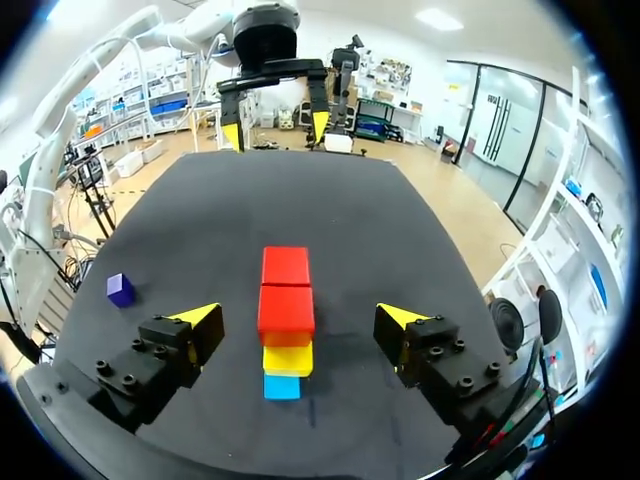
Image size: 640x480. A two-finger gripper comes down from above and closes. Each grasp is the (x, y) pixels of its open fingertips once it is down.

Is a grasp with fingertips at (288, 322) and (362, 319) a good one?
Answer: No

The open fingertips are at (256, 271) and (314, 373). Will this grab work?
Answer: Yes

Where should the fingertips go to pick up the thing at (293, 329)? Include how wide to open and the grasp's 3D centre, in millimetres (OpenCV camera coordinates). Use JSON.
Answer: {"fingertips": [[248, 316], [324, 317]], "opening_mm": 52, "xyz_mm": [-14, 58, 137]}

